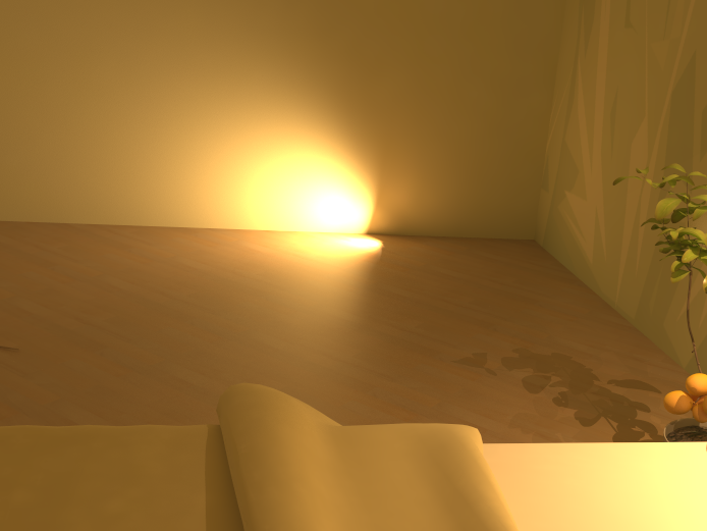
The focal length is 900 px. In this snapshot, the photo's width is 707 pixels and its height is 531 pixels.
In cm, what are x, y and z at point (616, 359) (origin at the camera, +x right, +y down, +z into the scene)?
(94, 33, 320)

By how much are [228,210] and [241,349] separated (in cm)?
148

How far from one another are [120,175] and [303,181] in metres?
0.86

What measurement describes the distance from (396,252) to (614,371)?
143 centimetres

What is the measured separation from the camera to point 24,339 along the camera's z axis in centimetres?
298

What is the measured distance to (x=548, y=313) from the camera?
360cm

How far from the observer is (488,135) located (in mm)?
4462

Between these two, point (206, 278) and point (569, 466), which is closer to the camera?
point (569, 466)

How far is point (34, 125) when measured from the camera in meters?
4.15

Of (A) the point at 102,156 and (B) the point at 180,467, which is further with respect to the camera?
(A) the point at 102,156

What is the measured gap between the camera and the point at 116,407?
8.48 feet

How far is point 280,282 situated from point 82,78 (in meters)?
1.37

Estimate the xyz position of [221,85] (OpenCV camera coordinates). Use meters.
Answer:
(-0.61, -0.84, 4.21)

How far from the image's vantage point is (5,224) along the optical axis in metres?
4.21

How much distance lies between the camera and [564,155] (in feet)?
14.0

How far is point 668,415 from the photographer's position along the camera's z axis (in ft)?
9.16

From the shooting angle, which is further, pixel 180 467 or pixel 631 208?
pixel 631 208

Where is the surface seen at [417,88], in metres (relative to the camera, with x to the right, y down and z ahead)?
(0.31, -0.86, 4.34)

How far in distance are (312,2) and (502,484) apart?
305cm

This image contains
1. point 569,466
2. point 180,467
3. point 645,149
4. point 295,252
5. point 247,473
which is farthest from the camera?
point 295,252

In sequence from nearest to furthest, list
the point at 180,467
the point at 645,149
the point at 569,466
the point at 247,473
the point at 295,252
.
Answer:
the point at 247,473
the point at 180,467
the point at 569,466
the point at 645,149
the point at 295,252

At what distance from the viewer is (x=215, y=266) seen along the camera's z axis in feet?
12.7

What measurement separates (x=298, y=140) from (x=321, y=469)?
3.01m
